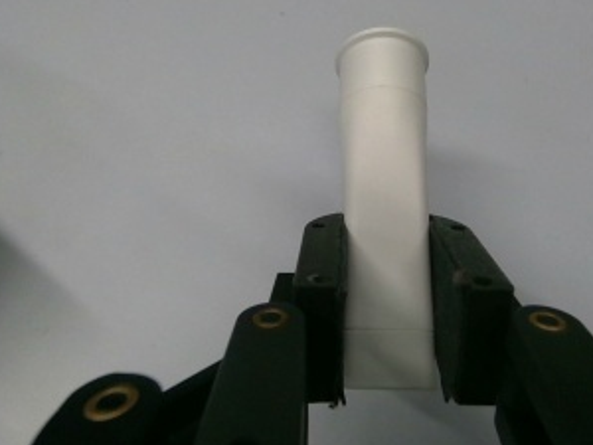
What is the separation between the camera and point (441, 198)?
0.148 meters

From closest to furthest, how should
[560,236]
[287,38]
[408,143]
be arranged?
[408,143], [560,236], [287,38]

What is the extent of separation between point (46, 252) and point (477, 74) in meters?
0.183

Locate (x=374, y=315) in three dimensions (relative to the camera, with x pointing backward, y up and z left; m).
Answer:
(-0.088, -0.019, -0.016)

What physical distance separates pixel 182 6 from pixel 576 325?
0.766 feet

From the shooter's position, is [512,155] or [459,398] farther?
[512,155]

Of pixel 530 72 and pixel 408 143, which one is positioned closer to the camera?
pixel 408 143

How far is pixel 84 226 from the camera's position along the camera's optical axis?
0.170 m

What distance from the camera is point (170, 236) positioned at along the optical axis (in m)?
0.160

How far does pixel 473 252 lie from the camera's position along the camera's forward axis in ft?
0.268

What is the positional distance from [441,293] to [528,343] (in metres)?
0.023

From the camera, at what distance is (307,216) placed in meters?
0.154

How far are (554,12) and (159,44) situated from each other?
187 millimetres

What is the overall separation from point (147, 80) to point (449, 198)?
0.147 metres

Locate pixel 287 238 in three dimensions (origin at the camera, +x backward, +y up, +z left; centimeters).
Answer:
(-15.1, -0.6, 0.3)

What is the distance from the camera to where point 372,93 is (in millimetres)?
108

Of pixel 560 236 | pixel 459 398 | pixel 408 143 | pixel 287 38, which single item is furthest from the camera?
pixel 287 38

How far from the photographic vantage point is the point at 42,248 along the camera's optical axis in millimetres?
168

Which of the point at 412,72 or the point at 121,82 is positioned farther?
the point at 121,82

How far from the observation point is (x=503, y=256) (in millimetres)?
134

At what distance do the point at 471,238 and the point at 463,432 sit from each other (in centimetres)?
6.0

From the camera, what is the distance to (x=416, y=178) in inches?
3.96

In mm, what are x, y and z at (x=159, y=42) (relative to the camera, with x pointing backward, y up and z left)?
(-218, 89, 67)
